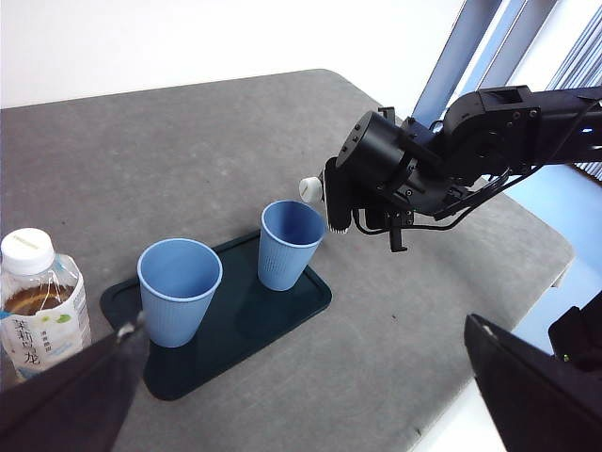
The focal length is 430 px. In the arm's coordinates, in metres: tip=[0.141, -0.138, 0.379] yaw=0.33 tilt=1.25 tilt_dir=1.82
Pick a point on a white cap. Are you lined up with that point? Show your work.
White cap: pixel (28, 251)
Spot straight below the gripper: below the picture
Gap right in the picture ~ -0.164 m
Gap up in the picture ~ 0.138 m
Picture right, in the arm's axes = (cos(yaw), sin(yaw)) = (cos(0.33), sin(0.33)) = (0.946, 0.324)
Picture up, in the arm's axes = (-sin(yaw), cos(yaw)) = (-0.324, 0.946)
Move = gap right * picture right + gap up * picture up = -0.164 * (0.946, 0.324) + 0.138 * (-0.324, 0.946) = (-0.200, 0.077) m
Target = tip + move = (0.141, -0.138) + (-0.200, 0.077) = (-0.059, -0.061) m
Length of the move = sqrt((-0.200)**2 + 0.077**2) = 0.214 m
Lined up (within 0.02 m)? 0.214 >= 0.02, so no
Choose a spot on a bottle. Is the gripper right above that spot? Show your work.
Bottle: pixel (47, 324)
Spot straight below the gripper: below the picture
Gap right in the picture ~ -0.152 m
Gap up in the picture ~ 0.121 m
Picture right, in the arm's axes = (cos(yaw), sin(yaw)) = (cos(0.33), sin(0.33)) = (0.946, 0.324)
Picture up, in the arm's axes = (-sin(yaw), cos(yaw)) = (-0.324, 0.946)
Move = gap right * picture right + gap up * picture up = -0.152 * (0.946, 0.324) + 0.121 * (-0.324, 0.946) = (-0.183, 0.065) m
Target = tip + move = (0.141, -0.138) + (-0.183, 0.065) = (-0.042, -0.073) m
Length of the move = sqrt((-0.183)**2 + 0.065**2) = 0.194 m
Lined up (within 0.02 m)? 0.194 >= 0.02, so no
